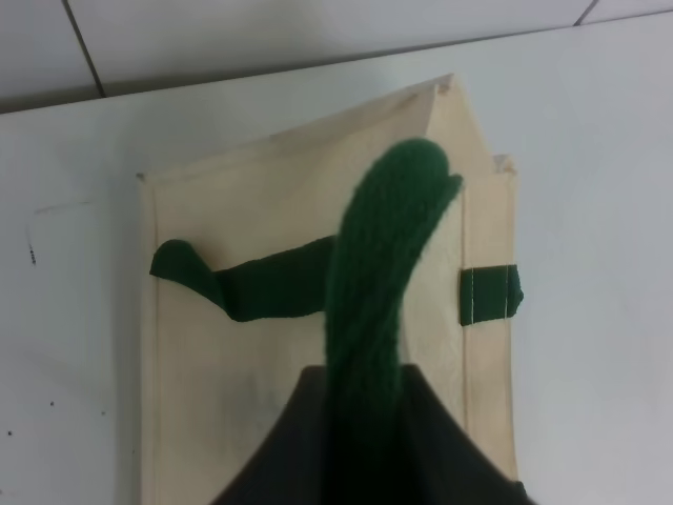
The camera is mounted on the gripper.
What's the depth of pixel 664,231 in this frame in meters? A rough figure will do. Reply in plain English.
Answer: Approximately 0.54 m.
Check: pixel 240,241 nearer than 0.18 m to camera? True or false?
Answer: false
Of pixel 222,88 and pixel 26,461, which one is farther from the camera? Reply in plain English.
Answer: Pixel 222,88 sits farther back.
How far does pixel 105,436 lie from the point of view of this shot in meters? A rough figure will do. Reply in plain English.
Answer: The depth is 0.44 m.
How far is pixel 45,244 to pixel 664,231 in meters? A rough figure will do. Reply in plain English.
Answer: roughly 0.49 m
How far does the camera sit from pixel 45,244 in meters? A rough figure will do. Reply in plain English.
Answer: Maybe 0.47 m.
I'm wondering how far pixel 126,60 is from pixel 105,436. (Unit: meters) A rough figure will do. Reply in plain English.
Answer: 0.28 m
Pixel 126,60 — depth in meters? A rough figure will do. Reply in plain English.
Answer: Somewhere near 0.50 m.
